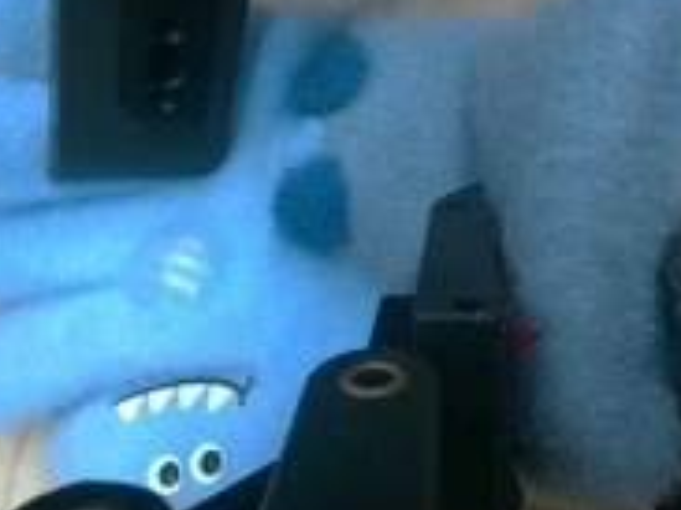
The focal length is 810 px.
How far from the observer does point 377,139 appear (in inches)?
4.23

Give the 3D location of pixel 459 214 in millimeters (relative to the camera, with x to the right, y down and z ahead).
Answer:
(14, -5, 92)

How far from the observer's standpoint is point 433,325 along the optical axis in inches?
2.91

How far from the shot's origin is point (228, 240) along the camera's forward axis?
0.112 meters

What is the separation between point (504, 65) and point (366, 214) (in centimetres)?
2.6

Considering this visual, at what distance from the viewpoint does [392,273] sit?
0.102 m

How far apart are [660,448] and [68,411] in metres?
0.084

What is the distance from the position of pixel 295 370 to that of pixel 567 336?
39 mm

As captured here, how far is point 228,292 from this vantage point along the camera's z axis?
0.362 feet

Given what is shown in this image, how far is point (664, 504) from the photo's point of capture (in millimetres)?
77

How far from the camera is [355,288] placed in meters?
0.104

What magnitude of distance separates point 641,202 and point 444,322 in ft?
0.091

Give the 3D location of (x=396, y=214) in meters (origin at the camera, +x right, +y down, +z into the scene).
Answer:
(0.007, -0.005, 0.102)

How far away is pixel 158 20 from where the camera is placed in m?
0.095

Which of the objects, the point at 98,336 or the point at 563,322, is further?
the point at 98,336

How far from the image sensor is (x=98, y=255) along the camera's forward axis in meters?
0.118

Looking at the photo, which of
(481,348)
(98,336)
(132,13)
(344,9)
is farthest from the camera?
(344,9)

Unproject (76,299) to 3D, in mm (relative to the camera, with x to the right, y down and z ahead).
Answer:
(-36, 6, 120)

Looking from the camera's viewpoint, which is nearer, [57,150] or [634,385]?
[634,385]

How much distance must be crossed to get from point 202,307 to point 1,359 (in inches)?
1.29

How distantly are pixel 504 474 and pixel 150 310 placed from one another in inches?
2.22

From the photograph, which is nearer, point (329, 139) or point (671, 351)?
point (671, 351)

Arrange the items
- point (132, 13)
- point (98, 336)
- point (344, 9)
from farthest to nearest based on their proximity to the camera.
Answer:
point (344, 9), point (98, 336), point (132, 13)
